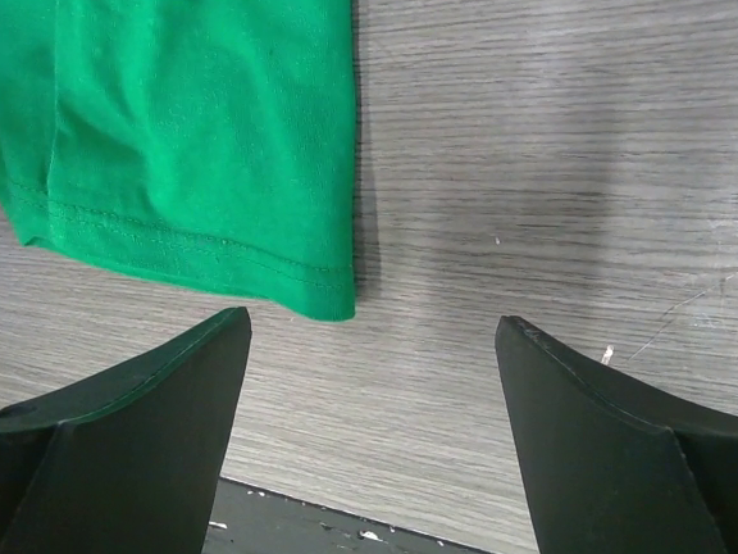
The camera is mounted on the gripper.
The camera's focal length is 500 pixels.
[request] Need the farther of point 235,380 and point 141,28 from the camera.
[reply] That would be point 141,28.
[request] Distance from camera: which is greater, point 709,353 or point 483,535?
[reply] Probably point 483,535.
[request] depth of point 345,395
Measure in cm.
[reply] Estimated at 21.6cm.
